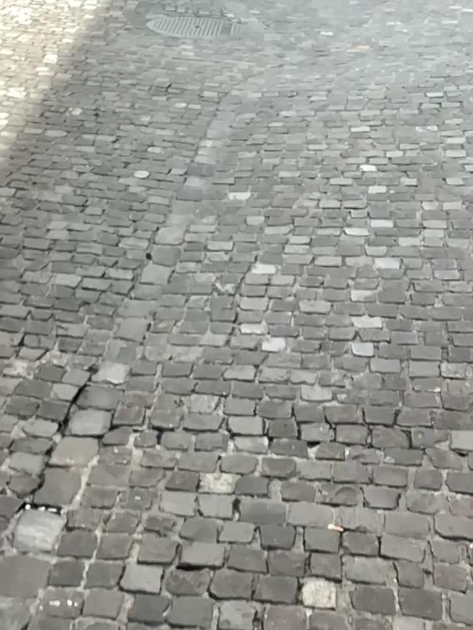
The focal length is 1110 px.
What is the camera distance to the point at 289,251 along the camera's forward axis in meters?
4.17

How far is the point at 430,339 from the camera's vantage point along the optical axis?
354 centimetres

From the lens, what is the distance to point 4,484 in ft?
8.88

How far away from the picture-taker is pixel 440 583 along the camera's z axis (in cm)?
242

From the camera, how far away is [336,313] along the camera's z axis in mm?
3703

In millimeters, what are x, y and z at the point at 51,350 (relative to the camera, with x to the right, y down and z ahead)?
(-569, 107, 3392)

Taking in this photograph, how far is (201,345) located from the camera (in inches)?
137

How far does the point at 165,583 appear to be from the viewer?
7.85 ft

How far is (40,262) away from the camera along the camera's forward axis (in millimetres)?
4011

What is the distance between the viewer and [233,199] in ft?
15.2
